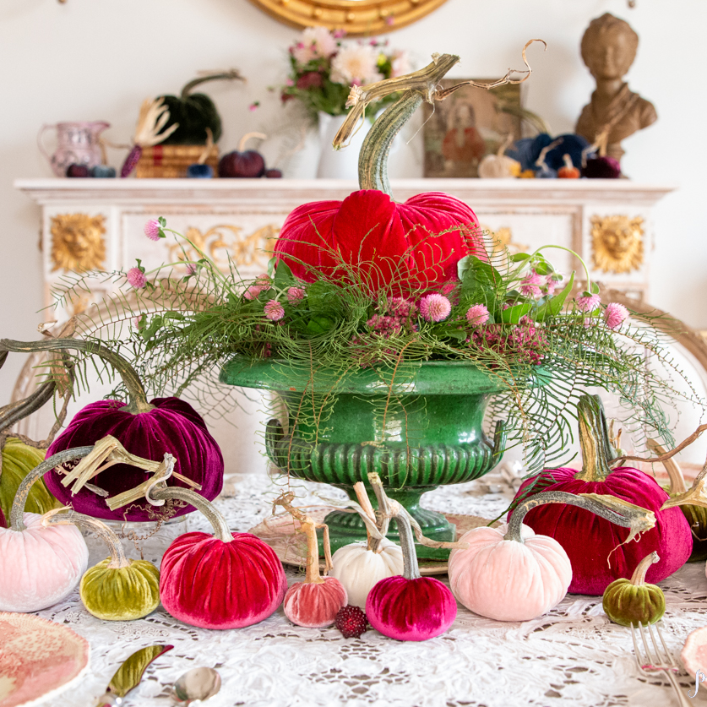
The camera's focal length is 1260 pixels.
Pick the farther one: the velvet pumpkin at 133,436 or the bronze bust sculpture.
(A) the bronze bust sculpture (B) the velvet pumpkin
(A)
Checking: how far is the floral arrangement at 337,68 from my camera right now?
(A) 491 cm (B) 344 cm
(B)
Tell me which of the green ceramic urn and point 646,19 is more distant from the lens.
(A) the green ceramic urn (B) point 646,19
(B)
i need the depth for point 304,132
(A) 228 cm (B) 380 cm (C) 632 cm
(B)
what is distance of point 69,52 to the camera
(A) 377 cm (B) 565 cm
(A)
